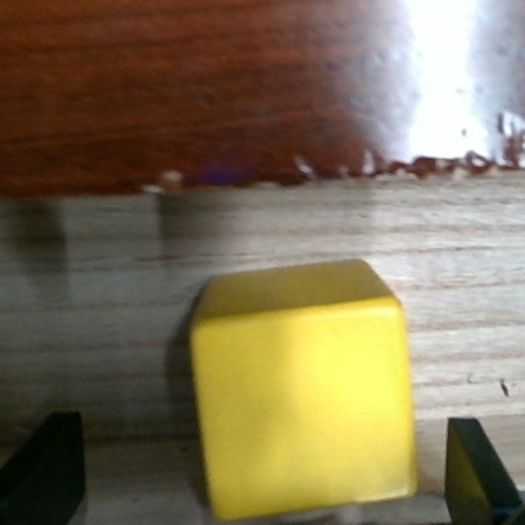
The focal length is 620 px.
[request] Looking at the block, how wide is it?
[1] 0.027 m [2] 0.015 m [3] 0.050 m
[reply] [3]
